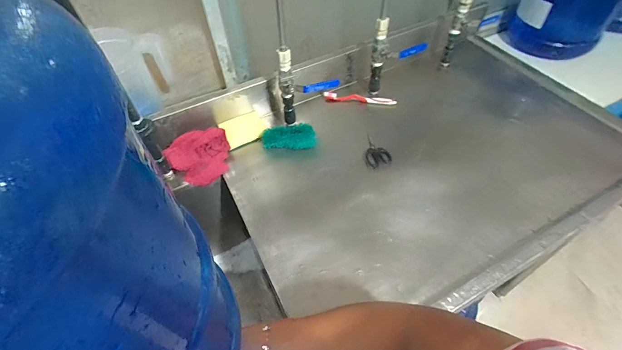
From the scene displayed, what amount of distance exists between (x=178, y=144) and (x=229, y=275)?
1.360ft

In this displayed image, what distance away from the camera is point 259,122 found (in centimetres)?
78.8

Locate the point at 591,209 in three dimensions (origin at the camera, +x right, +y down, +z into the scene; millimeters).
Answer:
(591, 72, 699)

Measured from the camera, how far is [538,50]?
0.990m

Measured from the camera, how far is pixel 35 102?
0.220 m

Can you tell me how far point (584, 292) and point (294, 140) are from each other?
1.455 meters

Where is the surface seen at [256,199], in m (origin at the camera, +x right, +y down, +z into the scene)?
(-0.120, 0.055, 0.730)

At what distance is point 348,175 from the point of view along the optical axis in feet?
2.463

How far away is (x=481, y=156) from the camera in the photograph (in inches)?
35.97

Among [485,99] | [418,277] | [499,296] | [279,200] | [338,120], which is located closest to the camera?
[418,277]

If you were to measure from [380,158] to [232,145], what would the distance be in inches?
13.67

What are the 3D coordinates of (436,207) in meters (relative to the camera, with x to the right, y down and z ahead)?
(0.258, 0.068, 0.680)

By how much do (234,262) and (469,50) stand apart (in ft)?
3.177

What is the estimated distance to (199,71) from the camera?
0.830 meters

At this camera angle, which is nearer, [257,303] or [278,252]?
[278,252]

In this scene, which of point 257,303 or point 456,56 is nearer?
point 257,303

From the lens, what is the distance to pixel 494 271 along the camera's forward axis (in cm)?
58.2

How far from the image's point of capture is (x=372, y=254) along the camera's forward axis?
61.5 centimetres

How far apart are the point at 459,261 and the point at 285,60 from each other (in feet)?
1.677

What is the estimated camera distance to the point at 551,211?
63.9 centimetres

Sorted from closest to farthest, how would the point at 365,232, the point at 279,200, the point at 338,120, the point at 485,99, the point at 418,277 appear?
the point at 418,277 → the point at 365,232 → the point at 279,200 → the point at 338,120 → the point at 485,99

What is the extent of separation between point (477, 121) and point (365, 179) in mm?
391

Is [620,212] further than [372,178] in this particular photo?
Yes
